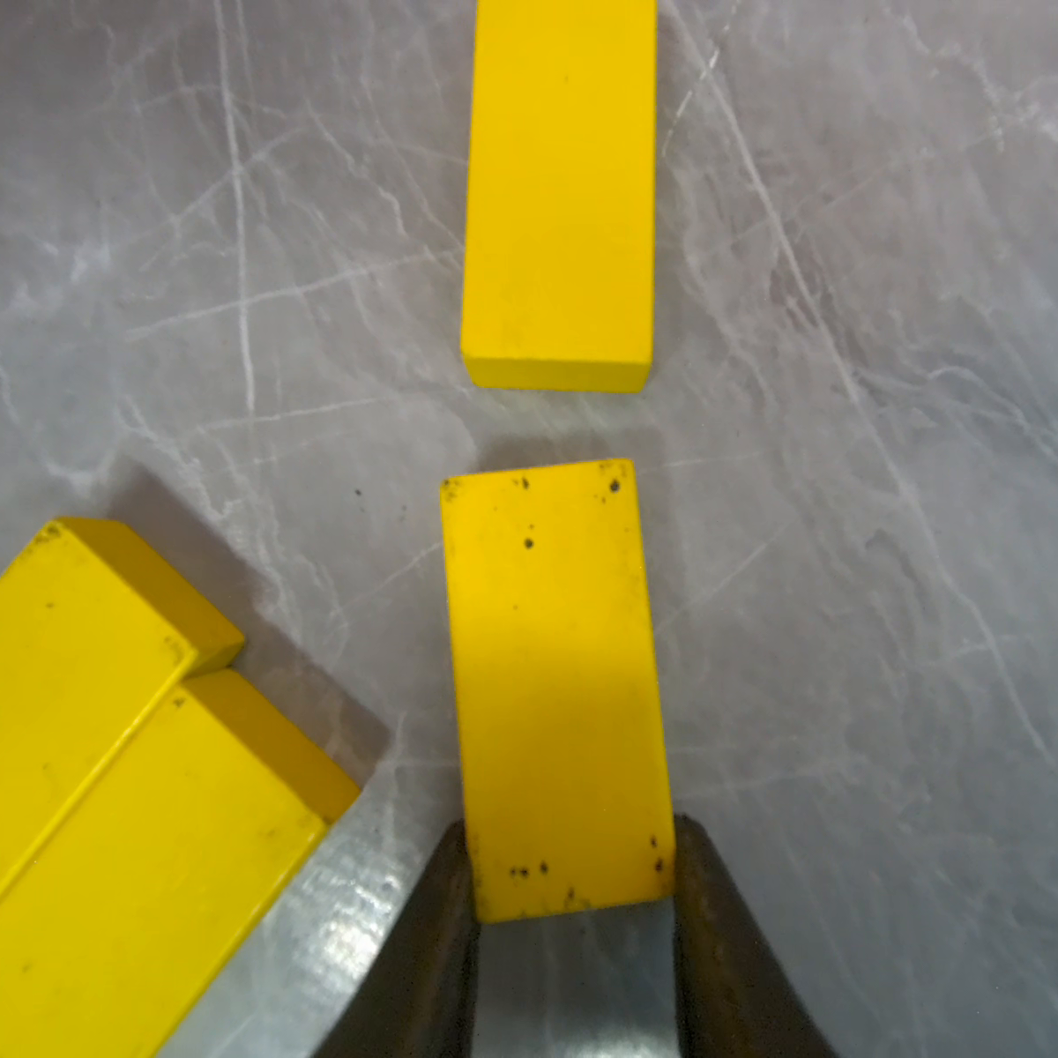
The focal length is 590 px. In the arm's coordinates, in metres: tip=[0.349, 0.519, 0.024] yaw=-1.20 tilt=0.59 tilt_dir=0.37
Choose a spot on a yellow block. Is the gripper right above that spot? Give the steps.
Yellow block: pixel (555, 686)
Spot straight below the gripper: (582, 855)
Error right in the image: about -0.004 m
Error up in the image: about 0.026 m
Image right, in the arm's axes = (cos(yaw), sin(yaw)) = (cos(-1.20), sin(-1.20)) = (0.362, -0.932)
Image up, in the arm's axes = (-sin(yaw), cos(yaw)) = (0.932, 0.362)
Move = error right * image right + error up * image up = -0.004 * (0.362, -0.932) + 0.026 * (0.932, 0.362) = (0.023, 0.013) m
New position = tip + move = (0.349, 0.519) + (0.023, 0.013) = (0.372, 0.532) m
Distance to move = sqrt(0.023^2 + 0.013^2) = 0.026 m
Lined up (within 0.02 m)? 0.026 >= 0.02, so no
